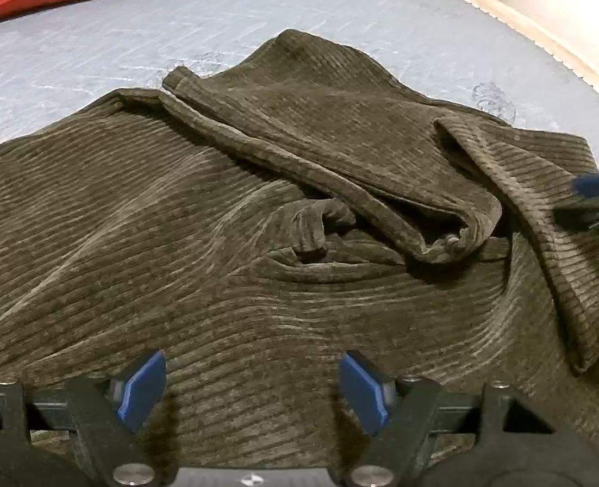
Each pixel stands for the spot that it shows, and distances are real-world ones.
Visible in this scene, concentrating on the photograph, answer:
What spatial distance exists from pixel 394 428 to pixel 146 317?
5.88 inches

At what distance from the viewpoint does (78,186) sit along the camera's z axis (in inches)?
9.93

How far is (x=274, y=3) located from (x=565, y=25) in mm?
1106

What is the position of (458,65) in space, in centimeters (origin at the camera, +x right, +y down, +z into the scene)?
(25.3, -27.6, 55.7)

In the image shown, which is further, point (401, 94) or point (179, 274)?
point (401, 94)

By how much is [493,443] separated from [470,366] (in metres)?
0.159

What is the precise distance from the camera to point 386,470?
0.062 metres

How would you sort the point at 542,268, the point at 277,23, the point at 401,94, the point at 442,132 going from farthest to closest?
the point at 277,23 > the point at 401,94 > the point at 442,132 > the point at 542,268

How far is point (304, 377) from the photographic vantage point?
0.625 feet

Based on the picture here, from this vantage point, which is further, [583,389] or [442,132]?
[442,132]

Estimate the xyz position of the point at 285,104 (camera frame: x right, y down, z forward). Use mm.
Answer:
(-11, -119, 336)

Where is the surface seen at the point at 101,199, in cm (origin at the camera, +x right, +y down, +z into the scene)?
(-13.2, -3.1, 24.9)

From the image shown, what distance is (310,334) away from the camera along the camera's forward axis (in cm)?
20.6

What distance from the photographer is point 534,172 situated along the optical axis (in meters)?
0.275

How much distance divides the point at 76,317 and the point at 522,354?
255 millimetres

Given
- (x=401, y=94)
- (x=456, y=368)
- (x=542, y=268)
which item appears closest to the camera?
(x=456, y=368)

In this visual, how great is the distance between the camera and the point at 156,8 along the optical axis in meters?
0.540

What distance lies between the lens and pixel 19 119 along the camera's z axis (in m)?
0.312

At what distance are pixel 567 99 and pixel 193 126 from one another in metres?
0.690

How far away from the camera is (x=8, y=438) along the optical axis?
56 mm

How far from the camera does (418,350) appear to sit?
213 millimetres

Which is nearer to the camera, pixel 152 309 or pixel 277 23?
pixel 152 309

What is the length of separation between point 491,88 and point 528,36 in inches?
22.03
